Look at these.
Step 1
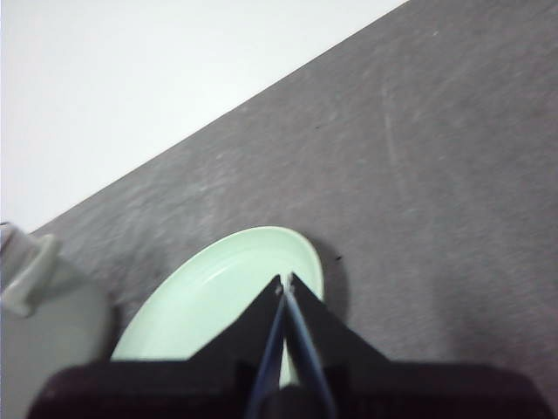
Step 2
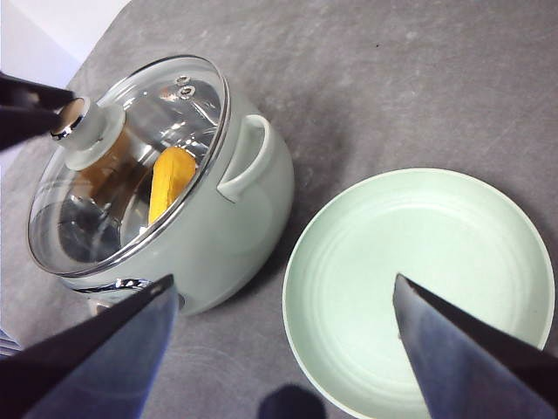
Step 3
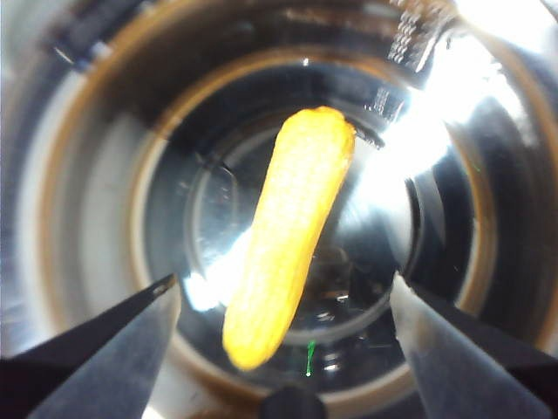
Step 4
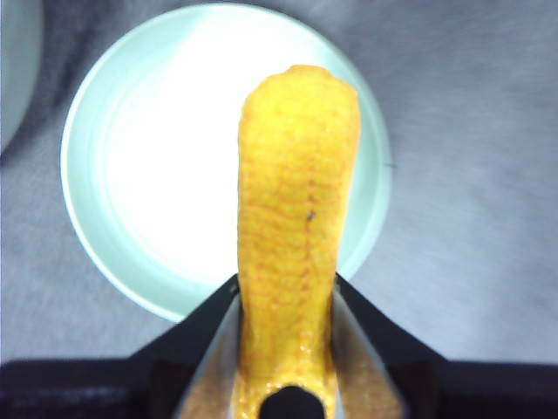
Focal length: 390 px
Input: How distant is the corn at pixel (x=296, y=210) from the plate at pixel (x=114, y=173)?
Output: Estimated: 187 millimetres.
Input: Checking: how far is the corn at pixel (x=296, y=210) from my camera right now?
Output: It's about 107 millimetres away.
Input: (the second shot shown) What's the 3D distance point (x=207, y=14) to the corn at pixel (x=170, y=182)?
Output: I get 503 millimetres.
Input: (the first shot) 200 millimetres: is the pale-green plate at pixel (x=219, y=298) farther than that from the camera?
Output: yep
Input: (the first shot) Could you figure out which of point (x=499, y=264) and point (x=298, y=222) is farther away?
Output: It's point (x=298, y=222).
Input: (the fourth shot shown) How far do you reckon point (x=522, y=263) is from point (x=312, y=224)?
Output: Estimated: 266 millimetres.
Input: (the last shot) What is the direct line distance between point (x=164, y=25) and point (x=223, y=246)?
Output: Estimated: 142 millimetres.
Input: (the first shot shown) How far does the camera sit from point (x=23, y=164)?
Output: Close to 853 millimetres.
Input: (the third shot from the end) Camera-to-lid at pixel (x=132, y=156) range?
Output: Approximately 446 millimetres.
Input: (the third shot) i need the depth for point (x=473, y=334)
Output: About 92 millimetres from the camera.
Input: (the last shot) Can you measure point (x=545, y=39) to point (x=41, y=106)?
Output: Estimated: 343 millimetres.
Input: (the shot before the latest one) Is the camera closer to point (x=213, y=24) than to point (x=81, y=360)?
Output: nope
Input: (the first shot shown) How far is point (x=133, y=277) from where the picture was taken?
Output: 485 millimetres or so.
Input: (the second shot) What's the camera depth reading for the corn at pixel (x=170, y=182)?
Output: Roughly 404 millimetres.
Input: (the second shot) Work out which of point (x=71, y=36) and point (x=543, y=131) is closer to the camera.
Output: Point (x=543, y=131), it seems.
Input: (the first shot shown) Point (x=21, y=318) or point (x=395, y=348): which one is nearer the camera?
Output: Point (x=395, y=348), it seems.
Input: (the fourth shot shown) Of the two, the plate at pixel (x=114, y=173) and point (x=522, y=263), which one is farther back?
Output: I think point (x=522, y=263).
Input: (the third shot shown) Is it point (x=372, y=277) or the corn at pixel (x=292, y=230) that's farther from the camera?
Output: I think point (x=372, y=277).
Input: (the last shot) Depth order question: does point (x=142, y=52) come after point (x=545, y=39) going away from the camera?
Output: nope
